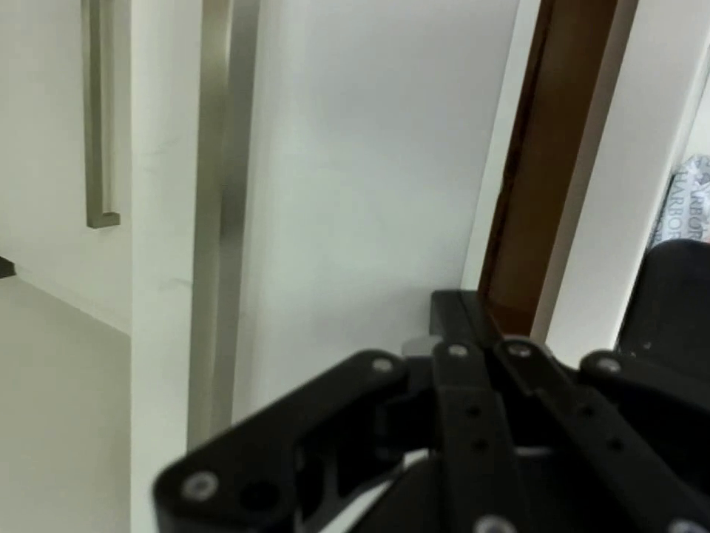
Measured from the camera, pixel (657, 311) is 39.9 cm away.
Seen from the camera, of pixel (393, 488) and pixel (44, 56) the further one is pixel (44, 56).
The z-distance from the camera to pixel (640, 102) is 29.3 cm.
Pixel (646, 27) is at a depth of 28.5 cm.
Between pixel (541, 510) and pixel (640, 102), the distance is 27.5 cm.
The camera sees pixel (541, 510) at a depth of 8.3 cm.
